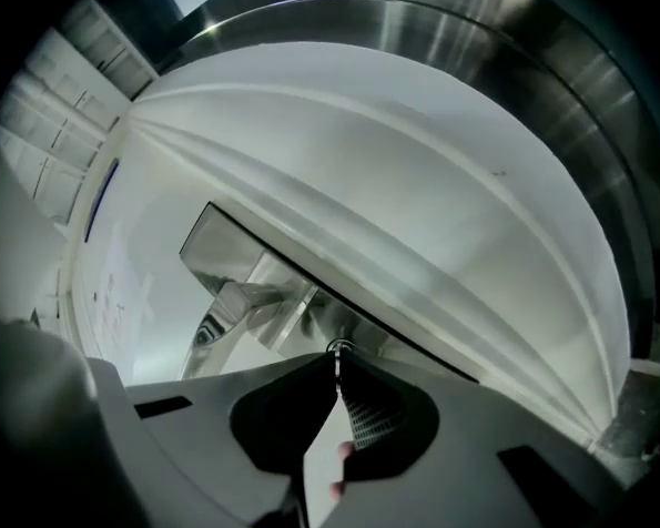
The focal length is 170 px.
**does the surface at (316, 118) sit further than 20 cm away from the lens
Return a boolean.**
false

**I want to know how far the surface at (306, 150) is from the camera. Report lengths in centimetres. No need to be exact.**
11 cm

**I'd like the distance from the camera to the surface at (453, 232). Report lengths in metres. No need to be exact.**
0.09 m

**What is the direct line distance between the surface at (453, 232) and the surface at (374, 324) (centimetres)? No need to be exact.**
8 cm

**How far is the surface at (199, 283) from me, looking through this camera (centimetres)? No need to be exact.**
15 cm

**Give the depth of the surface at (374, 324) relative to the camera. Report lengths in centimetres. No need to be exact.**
12 cm

